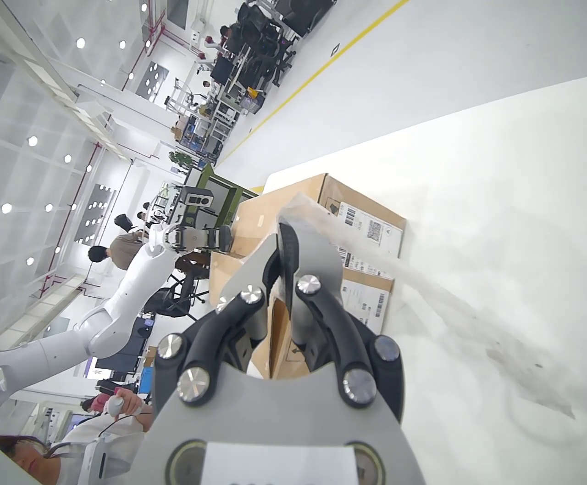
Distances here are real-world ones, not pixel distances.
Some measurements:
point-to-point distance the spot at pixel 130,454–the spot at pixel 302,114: 3.1 meters.
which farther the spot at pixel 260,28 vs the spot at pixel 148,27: The spot at pixel 148,27.
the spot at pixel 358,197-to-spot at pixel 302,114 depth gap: 2.4 meters.
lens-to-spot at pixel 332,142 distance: 1.9 meters.
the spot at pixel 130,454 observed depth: 0.7 meters.
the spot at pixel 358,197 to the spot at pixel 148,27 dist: 7.7 meters.
